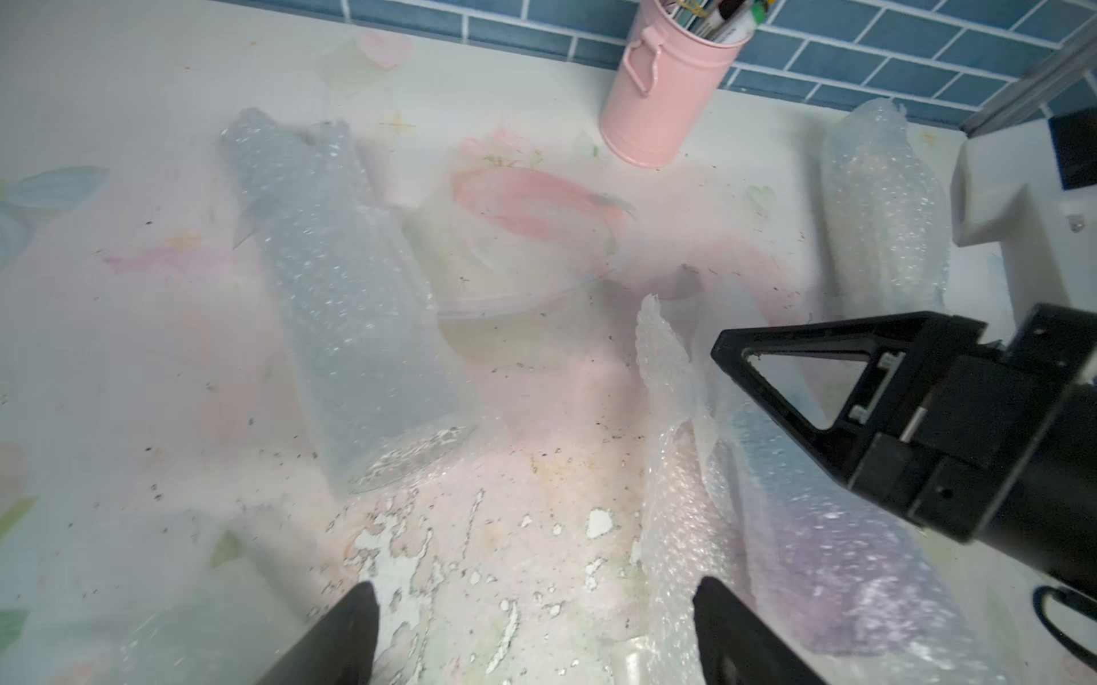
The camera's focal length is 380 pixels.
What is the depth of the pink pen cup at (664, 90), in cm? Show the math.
Actual size ≈ 8.6 cm
Opposite edges: (618, 69), (703, 108)
Size in the image = √((703 − 618)² + (108 − 69)²) = 94 px
Distance from the camera = focal length × actual size ÷ size in the image = 380 × 8.6 ÷ 94 = 34.8 cm
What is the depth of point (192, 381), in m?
0.26
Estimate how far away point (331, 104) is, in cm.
34.9
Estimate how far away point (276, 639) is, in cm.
22.4
